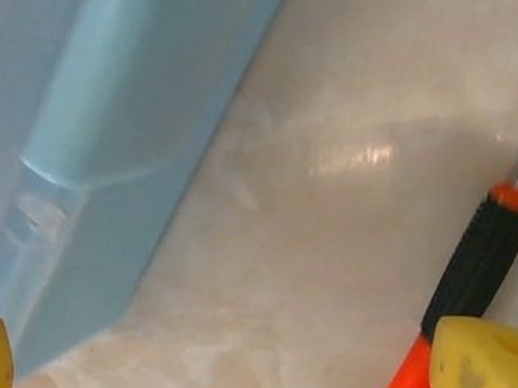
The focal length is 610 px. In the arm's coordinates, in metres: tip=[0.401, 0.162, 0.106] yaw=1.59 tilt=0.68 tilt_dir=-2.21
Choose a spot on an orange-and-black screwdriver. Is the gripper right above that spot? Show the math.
Orange-and-black screwdriver: pixel (488, 247)
Where the gripper would land: (396, 228)
Offset right in the image ≈ 0.026 m
Offset up in the image ≈ 0.001 m
Image right, in the arm's axes = (cos(yaw), sin(yaw)) = (cos(1.59), sin(1.59)) = (-0.019, 1.000)
Image up, in the arm's axes = (-sin(yaw), cos(yaw)) = (-1.000, -0.019)
Move = offset right × image right + offset up × image up = 0.026 × (-0.019, 1.000) + 0.001 × (-1.000, -0.019) = (-0.001, 0.026) m
Goal = tip + move = (0.401, 0.162) + (-0.001, 0.026) = (0.400, 0.188) m
Distance to move = √((-0.001)² + 0.026²) = 0.026 m
Lined up (within 0.02 m)? 0.026 ≥ 0.02, so no
